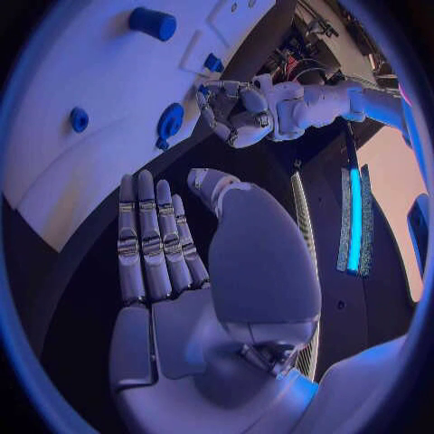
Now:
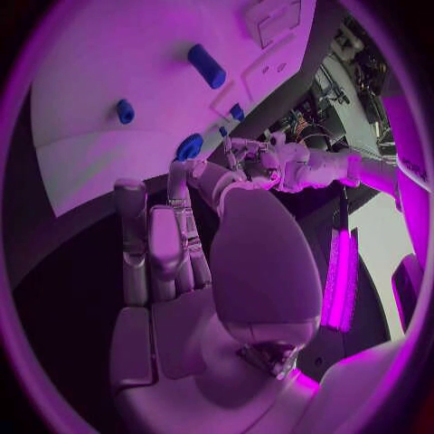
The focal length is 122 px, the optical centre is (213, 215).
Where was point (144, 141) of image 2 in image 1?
[115, 136]
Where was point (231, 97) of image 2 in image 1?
[201, 48]
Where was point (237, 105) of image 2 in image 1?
[211, 55]
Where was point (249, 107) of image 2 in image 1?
[226, 54]
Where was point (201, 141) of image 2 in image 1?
[181, 110]
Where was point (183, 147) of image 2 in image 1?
[162, 123]
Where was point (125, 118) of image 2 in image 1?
[80, 126]
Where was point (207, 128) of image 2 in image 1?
[184, 94]
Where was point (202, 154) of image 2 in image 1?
[185, 124]
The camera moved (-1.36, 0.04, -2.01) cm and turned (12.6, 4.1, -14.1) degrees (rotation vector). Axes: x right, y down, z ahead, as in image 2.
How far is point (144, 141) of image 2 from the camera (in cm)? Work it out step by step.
Same point in image 1: (115, 136)
Lens distortion: too large to triangulate
Estimated depth ≈ 13.5 cm
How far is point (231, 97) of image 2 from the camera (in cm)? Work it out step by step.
Same point in image 1: (201, 48)
Lens distortion: too large to triangulate
Estimated depth ≈ 17.4 cm
